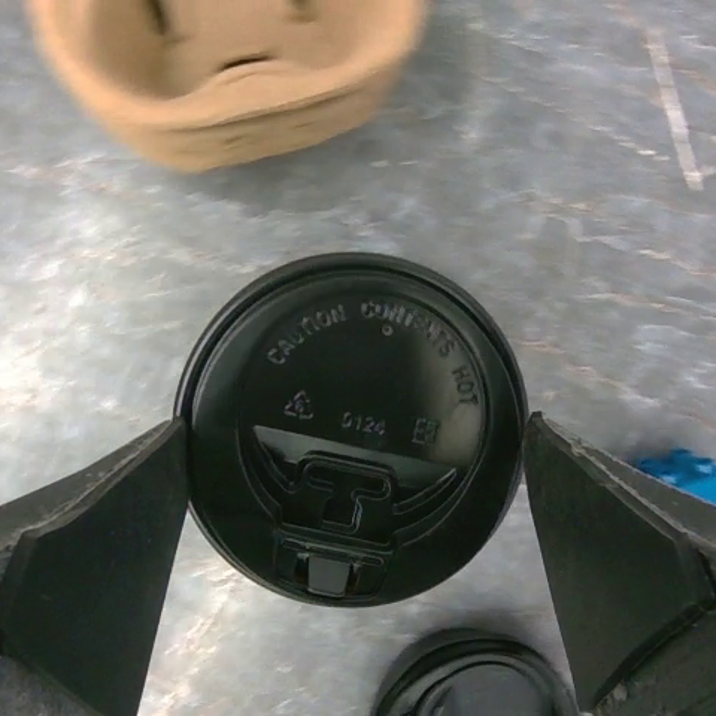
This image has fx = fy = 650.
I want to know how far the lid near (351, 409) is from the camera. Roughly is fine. 0.15 m
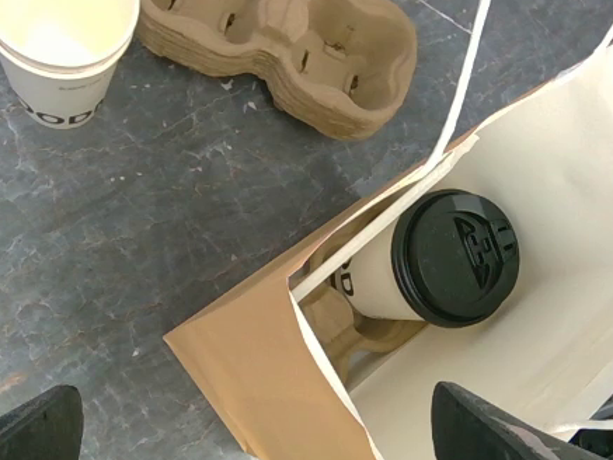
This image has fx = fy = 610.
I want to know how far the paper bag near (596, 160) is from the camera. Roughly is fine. 0.31 m
